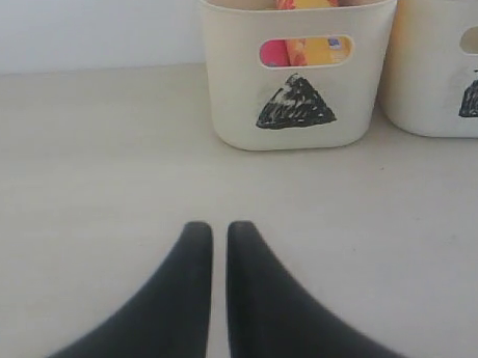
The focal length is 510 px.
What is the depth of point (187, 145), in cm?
52.8
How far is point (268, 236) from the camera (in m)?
0.407
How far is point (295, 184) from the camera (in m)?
0.463
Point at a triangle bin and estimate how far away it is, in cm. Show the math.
Position in the image: (237, 111)
Edges: (205, 51), (388, 42)
Size in pixels = √((388 − 205)² + (51 − 42)²) = 183 px
Physical size ≈ 16.0 cm
Distance from the camera = focal length × physical size / size in pixels = 510 × 16.0 / 183 = 44.6 cm
